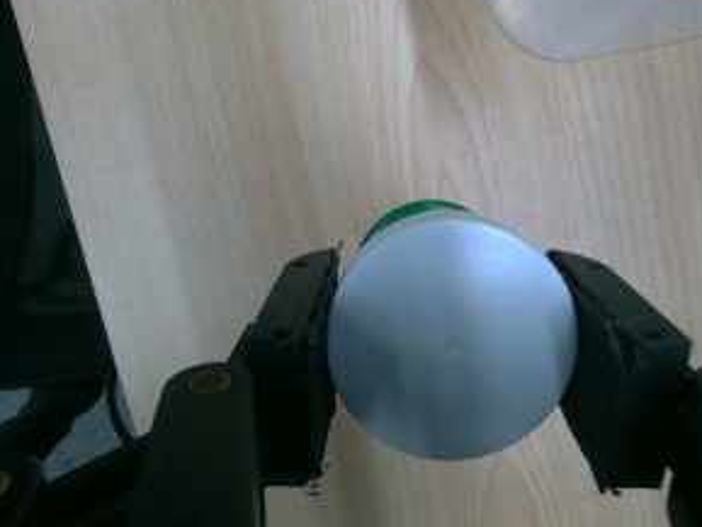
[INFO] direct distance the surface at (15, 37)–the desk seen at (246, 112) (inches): 5.5
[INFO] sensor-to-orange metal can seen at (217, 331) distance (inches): not in this picture
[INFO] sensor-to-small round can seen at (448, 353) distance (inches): 3.2
